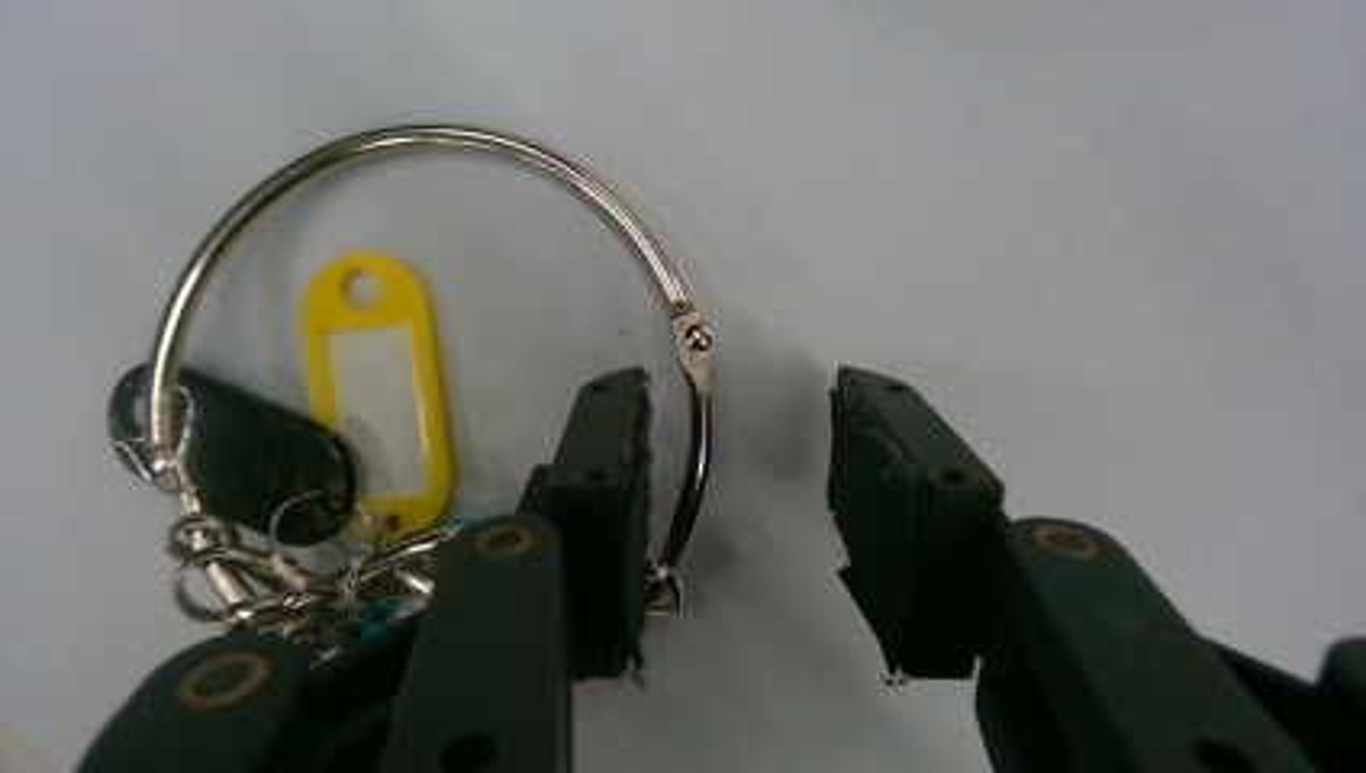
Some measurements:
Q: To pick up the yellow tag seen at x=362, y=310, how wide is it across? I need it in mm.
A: 22 mm
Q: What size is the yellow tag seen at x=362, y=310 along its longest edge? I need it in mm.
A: 44 mm
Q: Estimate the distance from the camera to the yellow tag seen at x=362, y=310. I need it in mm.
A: 119 mm
